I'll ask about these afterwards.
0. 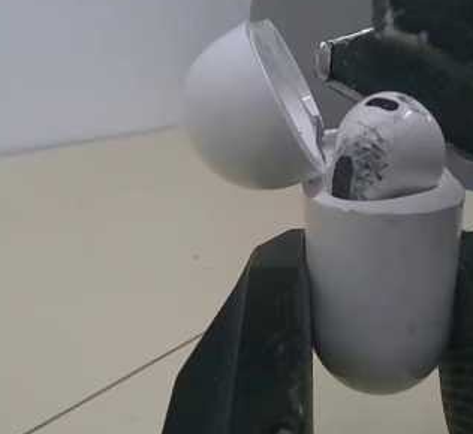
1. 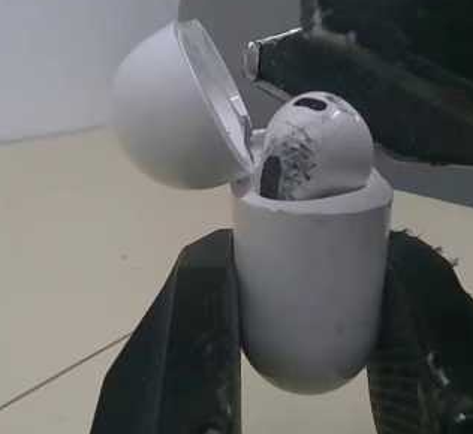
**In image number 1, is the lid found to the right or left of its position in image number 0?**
left

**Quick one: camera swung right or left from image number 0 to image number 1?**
right

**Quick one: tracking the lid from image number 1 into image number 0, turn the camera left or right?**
right

